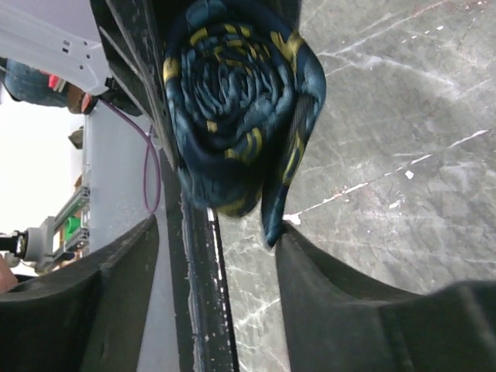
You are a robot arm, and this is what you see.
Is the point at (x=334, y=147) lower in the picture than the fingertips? no
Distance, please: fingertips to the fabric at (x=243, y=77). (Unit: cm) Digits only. 6.6
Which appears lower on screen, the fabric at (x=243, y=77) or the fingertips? the fingertips
